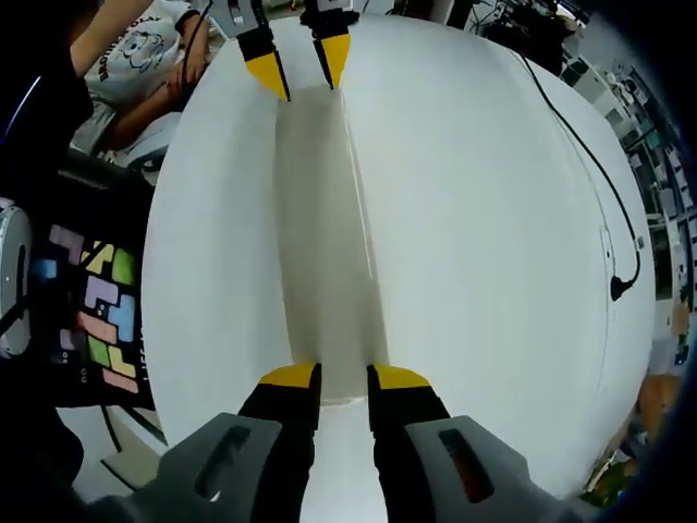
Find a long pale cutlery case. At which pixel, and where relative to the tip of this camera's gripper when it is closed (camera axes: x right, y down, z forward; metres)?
(325, 240), offset (-0.023, -0.067, 0.004)

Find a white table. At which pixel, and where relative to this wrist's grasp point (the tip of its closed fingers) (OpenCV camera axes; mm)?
(489, 217), offset (111, -92, 38)

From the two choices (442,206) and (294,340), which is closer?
(294,340)

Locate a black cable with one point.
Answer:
(608, 181)

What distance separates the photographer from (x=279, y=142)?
0.464 feet

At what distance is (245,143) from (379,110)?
5.04 inches

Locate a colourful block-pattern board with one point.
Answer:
(98, 315)

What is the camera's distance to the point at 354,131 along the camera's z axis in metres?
0.177

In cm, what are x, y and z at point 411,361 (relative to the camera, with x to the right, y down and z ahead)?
(4.6, 7.1, 14.7)

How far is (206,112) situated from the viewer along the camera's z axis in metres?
0.185

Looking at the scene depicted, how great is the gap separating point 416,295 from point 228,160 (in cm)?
19.3

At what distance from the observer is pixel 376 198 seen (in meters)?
0.166

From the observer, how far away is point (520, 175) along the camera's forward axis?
175 mm

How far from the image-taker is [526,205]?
6.66 inches

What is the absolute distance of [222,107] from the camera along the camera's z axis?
0.185 metres

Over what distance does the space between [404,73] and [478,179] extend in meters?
0.155

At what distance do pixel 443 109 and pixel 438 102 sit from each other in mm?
11

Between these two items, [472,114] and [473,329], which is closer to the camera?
[473,329]

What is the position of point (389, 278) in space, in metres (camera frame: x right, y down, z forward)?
(0.030, 0.012, 0.157)

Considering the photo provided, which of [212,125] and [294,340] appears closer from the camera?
[294,340]

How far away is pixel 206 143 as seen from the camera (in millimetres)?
177
